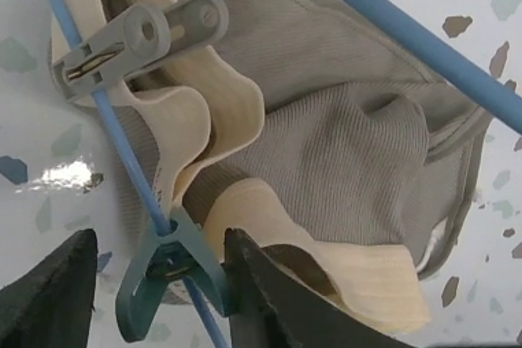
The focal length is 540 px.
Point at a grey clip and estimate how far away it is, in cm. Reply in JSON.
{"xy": [147, 37], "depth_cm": 11.4}
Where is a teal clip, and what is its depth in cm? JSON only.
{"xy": [174, 256], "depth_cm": 14.8}
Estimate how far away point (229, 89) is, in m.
0.170
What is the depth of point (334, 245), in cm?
23.8
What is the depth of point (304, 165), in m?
0.234
